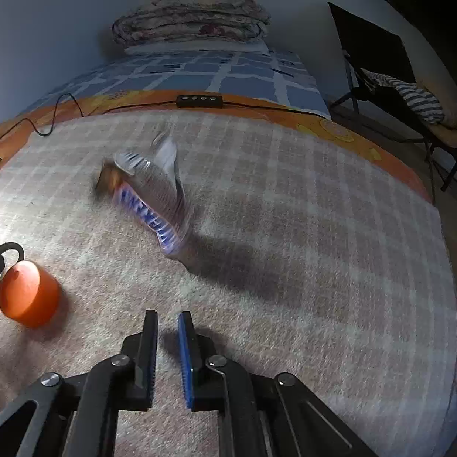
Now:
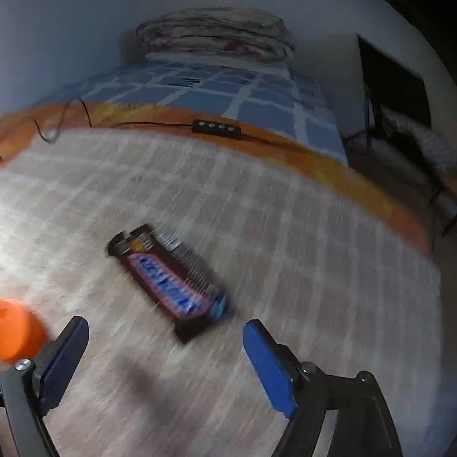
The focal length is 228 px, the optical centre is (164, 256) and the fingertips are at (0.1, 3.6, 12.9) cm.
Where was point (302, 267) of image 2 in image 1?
[294, 202]
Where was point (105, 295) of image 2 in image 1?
[111, 245]
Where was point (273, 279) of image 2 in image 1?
[267, 214]
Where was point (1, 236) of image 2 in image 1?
[9, 219]
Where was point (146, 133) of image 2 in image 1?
[134, 113]
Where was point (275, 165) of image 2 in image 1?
[257, 122]
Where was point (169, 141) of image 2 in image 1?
[156, 115]
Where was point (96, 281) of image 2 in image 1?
[102, 235]
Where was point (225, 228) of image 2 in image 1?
[216, 176]
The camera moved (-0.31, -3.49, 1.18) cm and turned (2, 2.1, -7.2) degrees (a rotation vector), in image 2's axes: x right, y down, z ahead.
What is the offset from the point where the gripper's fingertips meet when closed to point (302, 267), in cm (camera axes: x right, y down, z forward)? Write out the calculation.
In image 1: (294, 202)
Lens distortion: too large to triangulate
Depth by eye ≈ 15.8 cm
Right of the camera ≈ 11.0 cm
Down from the camera ≈ 0.9 cm
Offset = (right, down, depth) − fingertips = (11.0, 0.9, 15.8) − (0.1, 3.6, 12.9) = (10.9, -2.7, 2.9) cm
Between the fingers? no
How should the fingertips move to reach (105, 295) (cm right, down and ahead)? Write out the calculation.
In image 1: (111, 245)
Lens distortion: small
With the camera's turn undone = (111, 245) rotated by (-2, -2.1, 7.2) degrees = (104, 246)
Parallax in y = 246 − 295 = -49 px
Pixels from centre = 246 − 256 = -10 px
Depth = (focal length × move down − pixels from centre × move ahead) ÷ parallax = (228 × (-3.49) − (-10) × 1.18) ÷ (-49) = (-795.72 − (-11.8)) ÷ (-49) = -783.92 ÷ (-49) = 16.0 cm
Right of the camera ≈ -4.3 cm
Down from the camera ≈ 2.8 cm
Offset = (right, down, depth) − fingertips = (-4.3, 2.8, 16.0) − (0.1, 3.6, 12.9) = (-4.4, -0.8, 3.1) cm
Between the fingers? no
